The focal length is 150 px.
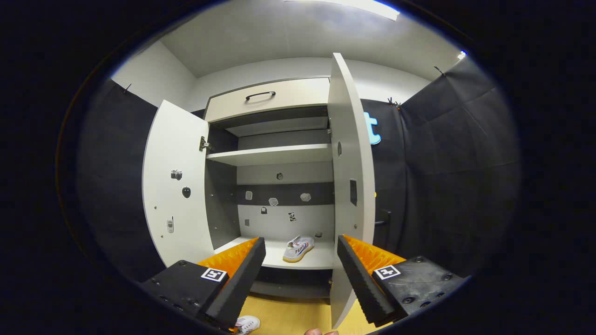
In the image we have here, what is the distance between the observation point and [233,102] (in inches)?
18.87

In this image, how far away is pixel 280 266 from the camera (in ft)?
1.33

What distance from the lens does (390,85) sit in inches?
42.39

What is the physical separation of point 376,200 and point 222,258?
97.8 centimetres

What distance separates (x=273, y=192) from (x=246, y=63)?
1.85m

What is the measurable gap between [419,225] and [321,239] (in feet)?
2.24

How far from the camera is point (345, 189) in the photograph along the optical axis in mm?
276

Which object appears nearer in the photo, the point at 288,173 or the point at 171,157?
the point at 171,157

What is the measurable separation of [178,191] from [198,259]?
0.914ft

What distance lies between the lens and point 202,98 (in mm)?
1222

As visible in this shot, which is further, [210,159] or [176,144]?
[210,159]

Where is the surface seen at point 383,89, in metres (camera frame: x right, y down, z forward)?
(0.811, -0.895, 1.059)

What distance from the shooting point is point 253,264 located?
0.10 m

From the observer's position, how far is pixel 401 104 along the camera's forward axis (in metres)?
0.91

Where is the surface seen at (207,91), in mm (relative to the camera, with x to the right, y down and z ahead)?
(-1045, -1033, 1232)

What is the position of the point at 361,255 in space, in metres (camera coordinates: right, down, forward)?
(0.050, 0.077, 0.096)

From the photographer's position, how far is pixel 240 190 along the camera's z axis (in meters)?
0.73

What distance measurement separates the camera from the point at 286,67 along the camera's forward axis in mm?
1239

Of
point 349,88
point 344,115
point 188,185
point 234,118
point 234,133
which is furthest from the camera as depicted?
point 234,133

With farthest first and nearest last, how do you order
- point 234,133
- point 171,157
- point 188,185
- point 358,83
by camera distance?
point 358,83 > point 234,133 > point 188,185 > point 171,157

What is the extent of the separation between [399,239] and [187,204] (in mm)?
1261

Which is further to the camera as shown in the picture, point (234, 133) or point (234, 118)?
point (234, 133)

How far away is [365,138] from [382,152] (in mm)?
879
